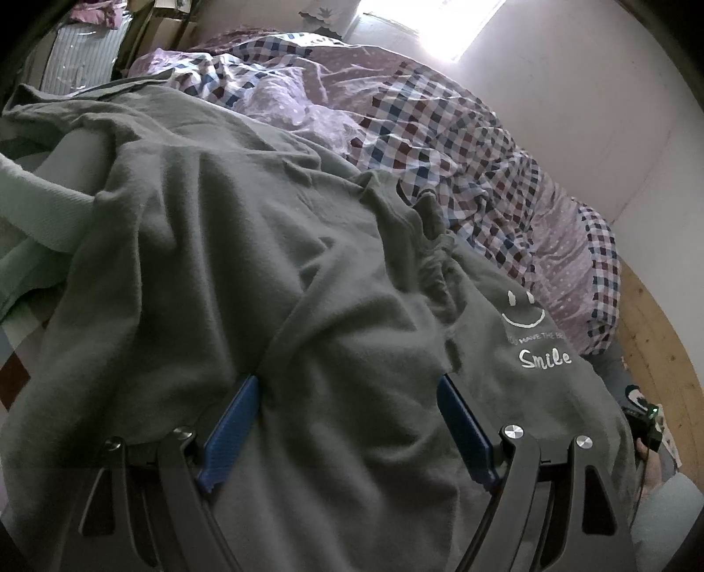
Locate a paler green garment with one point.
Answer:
[31,207]

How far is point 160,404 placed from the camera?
0.077 m

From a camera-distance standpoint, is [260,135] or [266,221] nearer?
[266,221]

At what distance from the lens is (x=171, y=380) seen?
0.266ft

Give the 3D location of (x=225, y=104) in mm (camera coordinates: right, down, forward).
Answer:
(-208, -349, 339)

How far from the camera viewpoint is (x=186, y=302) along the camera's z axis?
0.089 meters

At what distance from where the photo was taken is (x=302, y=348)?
0.116 m

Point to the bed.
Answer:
[462, 145]

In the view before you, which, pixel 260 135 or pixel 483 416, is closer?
pixel 483 416

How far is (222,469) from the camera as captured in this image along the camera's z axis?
0.070 metres

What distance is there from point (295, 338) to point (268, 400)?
3.0 cm

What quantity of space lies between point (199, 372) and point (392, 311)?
0.347ft

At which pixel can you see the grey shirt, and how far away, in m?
(247, 273), 0.110 m

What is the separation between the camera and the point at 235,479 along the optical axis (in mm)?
83

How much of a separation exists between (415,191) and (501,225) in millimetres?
260

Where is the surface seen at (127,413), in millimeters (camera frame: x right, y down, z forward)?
(-77, 38, 67)

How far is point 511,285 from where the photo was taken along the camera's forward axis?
0.232m

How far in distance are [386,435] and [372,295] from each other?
7.2 centimetres

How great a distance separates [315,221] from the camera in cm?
17.5

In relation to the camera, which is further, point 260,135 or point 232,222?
point 260,135
